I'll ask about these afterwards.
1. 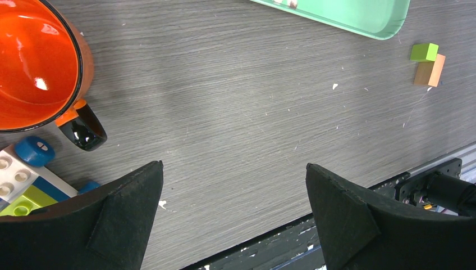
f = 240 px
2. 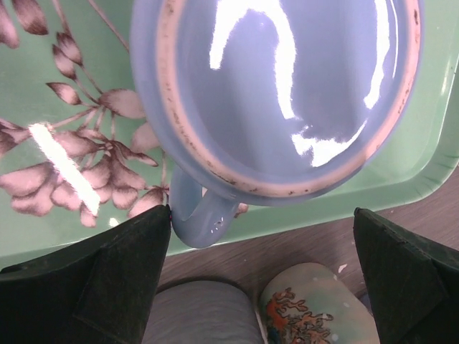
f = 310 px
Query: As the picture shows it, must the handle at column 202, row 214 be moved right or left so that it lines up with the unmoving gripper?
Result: right
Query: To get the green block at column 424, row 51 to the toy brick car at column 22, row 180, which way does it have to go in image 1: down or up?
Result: down
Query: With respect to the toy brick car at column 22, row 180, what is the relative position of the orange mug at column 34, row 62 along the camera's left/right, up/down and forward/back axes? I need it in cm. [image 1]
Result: right: 0.5 cm, up: 9.8 cm and forward: 0.6 cm
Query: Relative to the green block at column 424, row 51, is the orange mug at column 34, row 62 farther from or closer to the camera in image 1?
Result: closer
